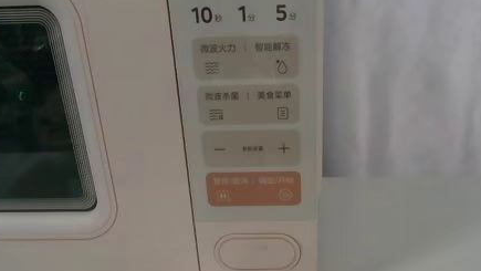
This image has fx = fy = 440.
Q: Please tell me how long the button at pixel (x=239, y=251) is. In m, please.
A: Along its longest axis, the button at pixel (x=239, y=251) measures 0.057 metres.
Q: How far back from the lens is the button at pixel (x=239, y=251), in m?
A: The distance between the lens and the button at pixel (x=239, y=251) is 0.294 metres.
